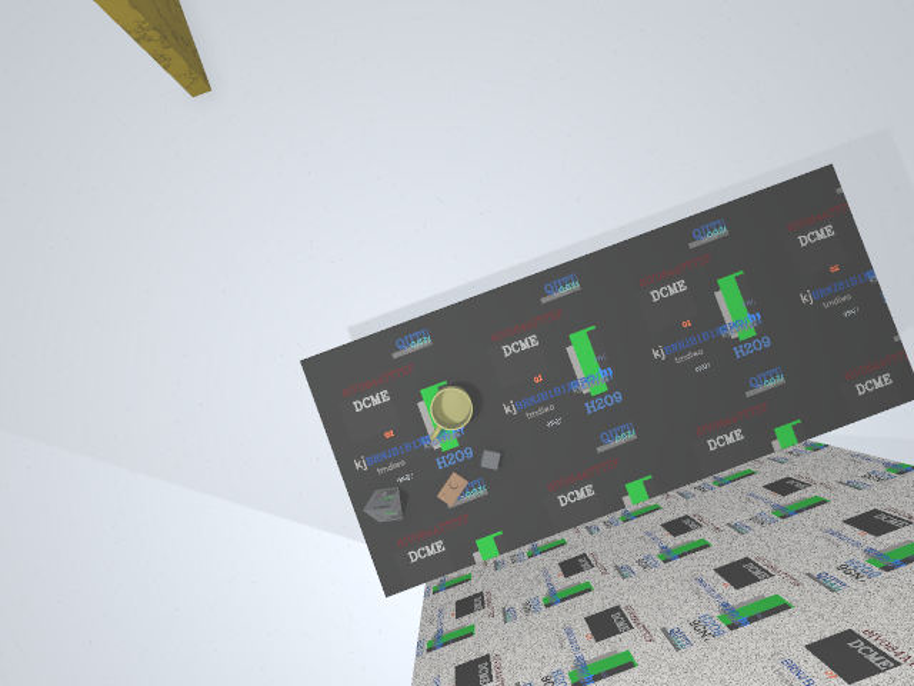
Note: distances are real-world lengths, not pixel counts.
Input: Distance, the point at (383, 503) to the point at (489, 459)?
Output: approximately 23 centimetres
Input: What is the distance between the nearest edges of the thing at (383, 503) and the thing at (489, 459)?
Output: approximately 18 centimetres
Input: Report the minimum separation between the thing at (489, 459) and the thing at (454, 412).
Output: approximately 7 centimetres
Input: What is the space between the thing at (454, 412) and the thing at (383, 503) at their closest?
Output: approximately 13 centimetres
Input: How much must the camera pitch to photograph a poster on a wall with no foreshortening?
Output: approximately 89 deg
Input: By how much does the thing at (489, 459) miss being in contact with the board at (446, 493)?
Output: approximately 4 centimetres
